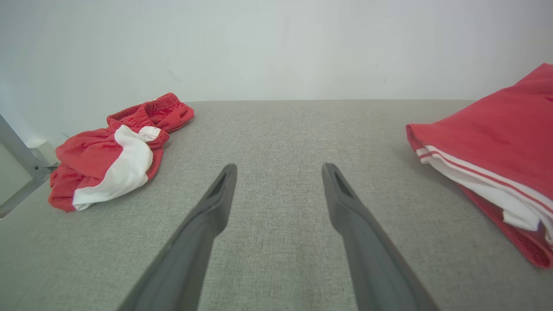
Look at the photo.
<question>From where the camera stands, is point 143,186 or point 298,91 closer?
A: point 298,91
B: point 143,186</question>
<answer>B</answer>
<question>Looking at this photo, what's the depth of point 144,195?
A: 6.3 cm
B: 22.4 cm
C: 14.7 cm
D: 9.6 cm</question>
<answer>B</answer>
<question>How far away from the viewer does point 82,281 sit?
A: 16.2 cm
B: 3.8 cm
C: 10.0 cm
D: 6.1 cm</question>
<answer>A</answer>
<question>I'd like the distance from the camera to point 443,53.
A: 25.7 cm
B: 50.8 cm</question>
<answer>B</answer>
<question>At what distance from the camera does point 154,41 appear?
A: 145.3 cm
B: 86.9 cm
C: 52.0 cm
D: 31.1 cm</question>
<answer>C</answer>
